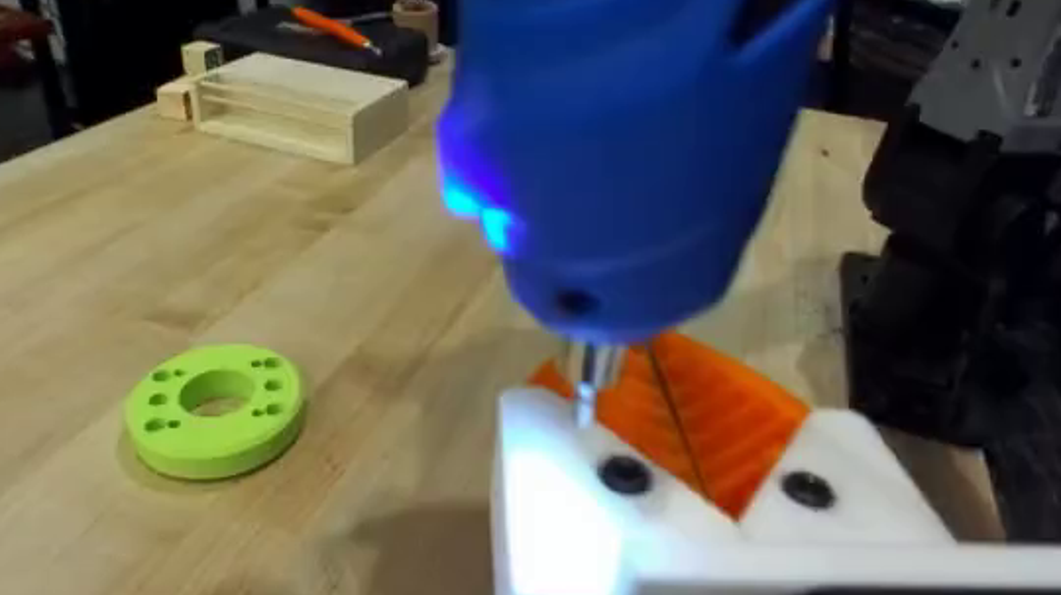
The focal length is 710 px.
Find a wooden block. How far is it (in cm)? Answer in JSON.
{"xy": [325, 112], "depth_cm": 66.4}
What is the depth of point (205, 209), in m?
0.587
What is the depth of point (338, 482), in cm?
35.6
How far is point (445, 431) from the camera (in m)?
0.389
